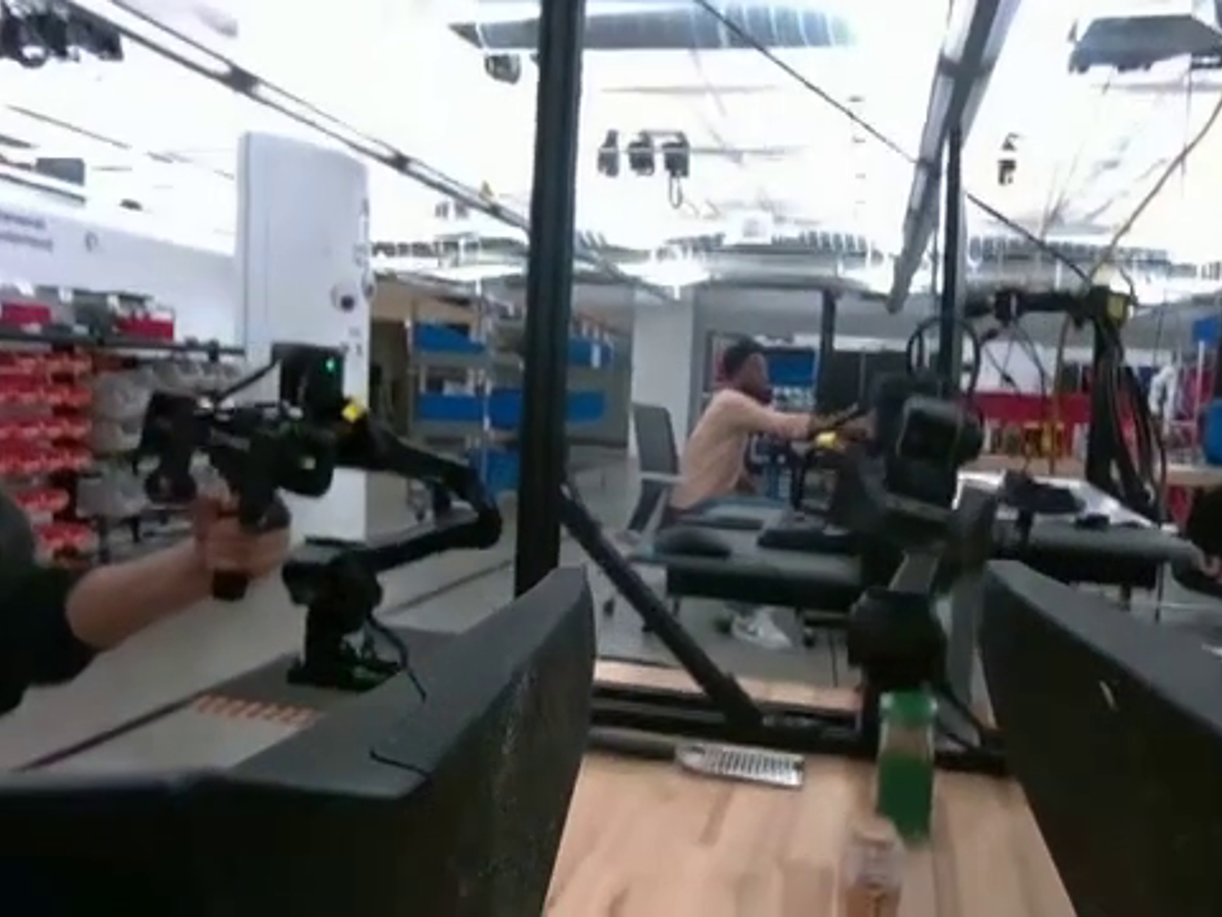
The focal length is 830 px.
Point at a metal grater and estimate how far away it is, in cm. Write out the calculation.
Pixel: (731, 762)
Endpoints: (678, 753), (804, 773)
Span in pixels = √((804 − 678)² + (773 − 753)²) = 128 px
Real span ≈ 11.7 cm
Distance from the camera = focal length × real span ÷ span in pixels = 830 × 11.7 ÷ 128 = 75.9 cm
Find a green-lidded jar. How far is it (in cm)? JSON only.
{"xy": [907, 704], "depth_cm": 64.5}
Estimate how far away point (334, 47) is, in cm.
410.6
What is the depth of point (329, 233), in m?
4.666
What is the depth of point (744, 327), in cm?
506.9
